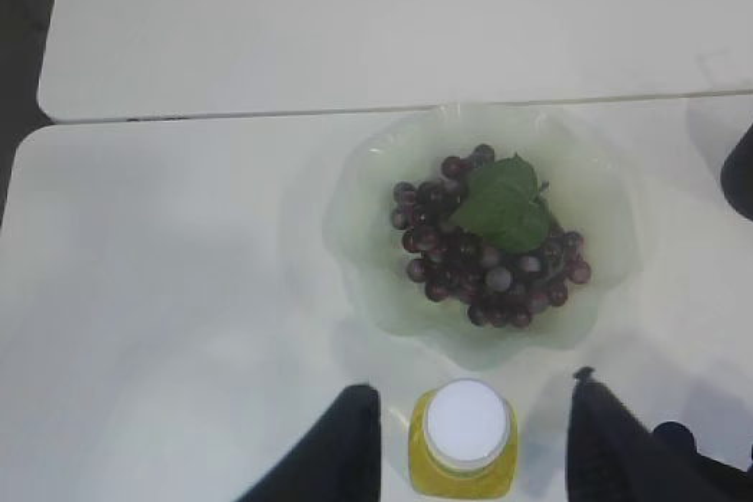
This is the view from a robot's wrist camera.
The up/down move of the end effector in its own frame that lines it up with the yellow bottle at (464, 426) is 120 mm down.
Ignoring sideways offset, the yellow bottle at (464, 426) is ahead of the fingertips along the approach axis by 173 mm.
